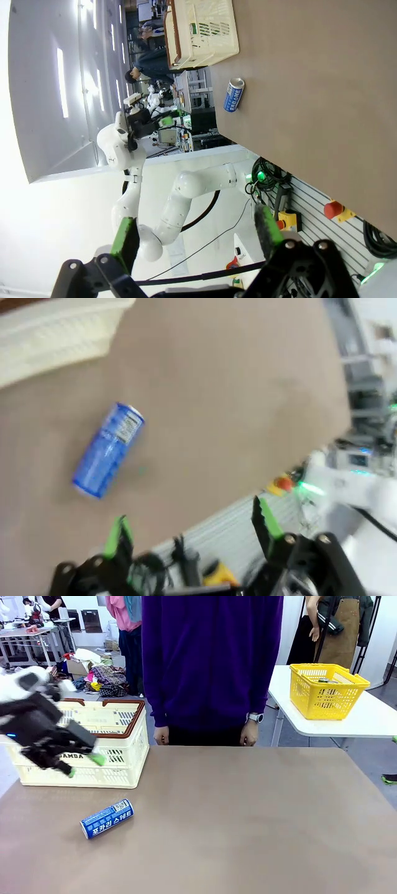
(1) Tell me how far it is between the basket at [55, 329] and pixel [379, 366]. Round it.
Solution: Best guess: 94 in.
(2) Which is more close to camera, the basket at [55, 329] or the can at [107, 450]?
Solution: The basket is closer to the camera.
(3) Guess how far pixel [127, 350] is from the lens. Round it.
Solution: 13 in, roughly.
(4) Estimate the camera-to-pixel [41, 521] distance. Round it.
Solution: Looks like 11 in.
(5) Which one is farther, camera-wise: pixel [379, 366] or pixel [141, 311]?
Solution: That would be pixel [379, 366].
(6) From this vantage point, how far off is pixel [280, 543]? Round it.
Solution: Roughly 4 in.
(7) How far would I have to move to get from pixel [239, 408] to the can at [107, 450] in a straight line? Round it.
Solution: It's about 11 in.
